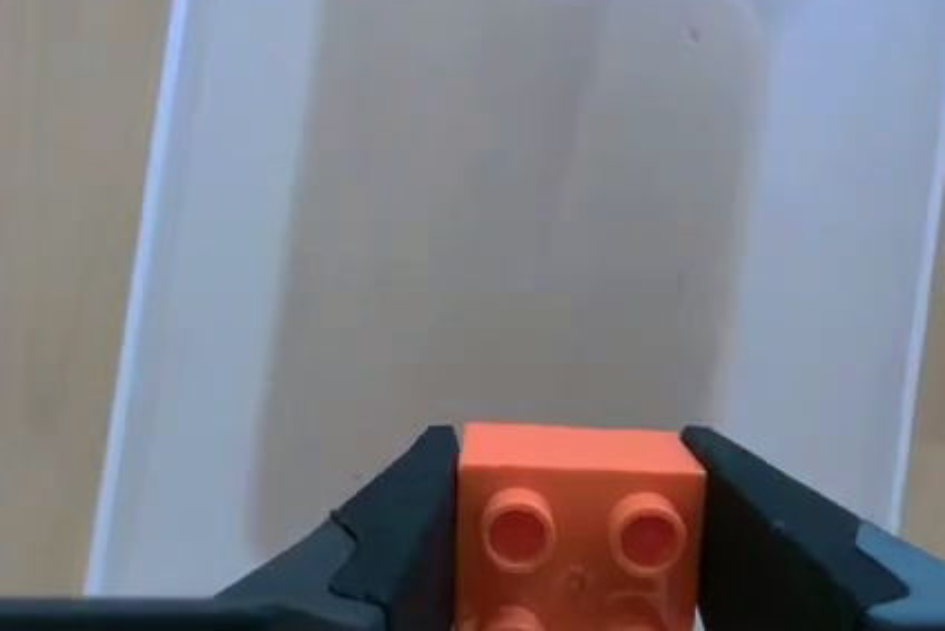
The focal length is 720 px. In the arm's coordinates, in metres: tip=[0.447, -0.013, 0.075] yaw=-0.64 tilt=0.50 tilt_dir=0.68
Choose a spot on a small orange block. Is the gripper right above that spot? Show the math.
Small orange block: at (580, 496)
Where the gripper would land: (571, 471)
Error right in the picture: about -0.003 m
Error up in the picture: about -0.002 m
Picture right, in the arm's axes = (cos(yaw), sin(yaw)) = (cos(-0.64), sin(-0.64)) = (0.802, -0.597)
Picture up, in the arm's axes = (-sin(yaw), cos(yaw)) = (0.597, 0.802)
Move = error right * picture right + error up * picture up = -0.003 * (0.802, -0.597) + (-0.002) * (0.597, 0.802) = (-0.004, 0.000) m
New position = tip + move = (0.447, -0.013) + (-0.004, 0.000) = (0.443, -0.013) m
Length of the move = sqrt((-0.004)^2 + 0.000^2) = 0.004 m
Lined up (within 0.02 m)? 0.004 < 0.02, so yes
